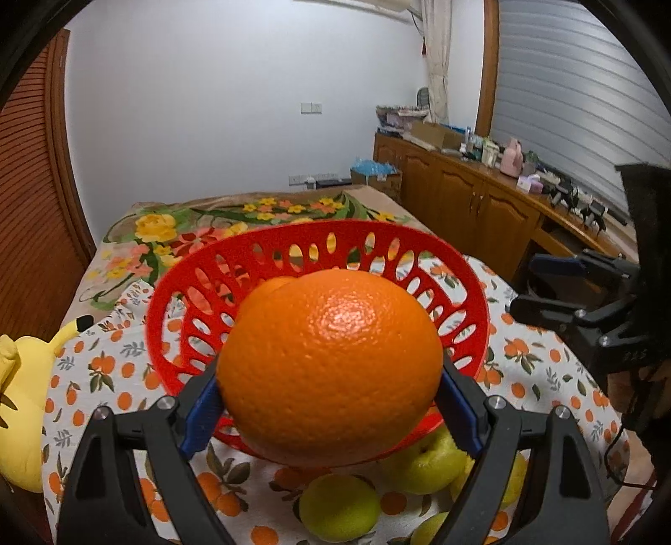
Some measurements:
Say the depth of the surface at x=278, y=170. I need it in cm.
191.8 centimetres

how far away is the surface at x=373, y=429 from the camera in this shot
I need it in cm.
7.0 centimetres

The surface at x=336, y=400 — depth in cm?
6.8 centimetres

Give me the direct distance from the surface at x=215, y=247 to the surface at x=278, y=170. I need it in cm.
192.4 centimetres

